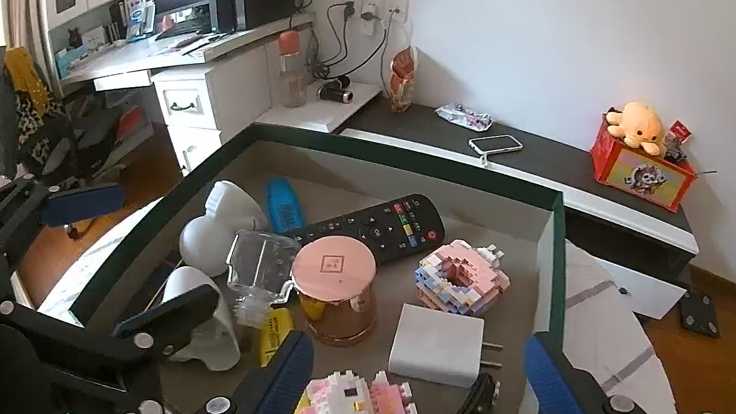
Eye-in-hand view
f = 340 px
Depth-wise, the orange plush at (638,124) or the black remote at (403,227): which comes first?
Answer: The black remote sits closer.
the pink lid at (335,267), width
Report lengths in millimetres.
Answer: Around 45 millimetres across.
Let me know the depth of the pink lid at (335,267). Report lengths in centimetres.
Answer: Approximately 17.6 centimetres.
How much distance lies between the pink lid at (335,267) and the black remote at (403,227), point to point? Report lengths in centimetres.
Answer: 8.5 centimetres or so.
